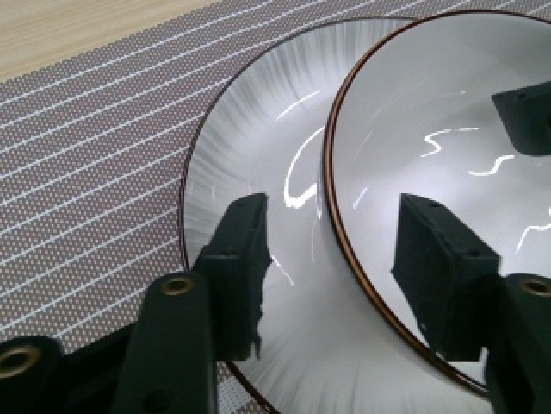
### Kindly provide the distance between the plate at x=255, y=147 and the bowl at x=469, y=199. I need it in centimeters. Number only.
9.9

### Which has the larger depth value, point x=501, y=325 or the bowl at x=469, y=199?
bowl at x=469, y=199

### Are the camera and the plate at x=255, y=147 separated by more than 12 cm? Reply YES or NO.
YES

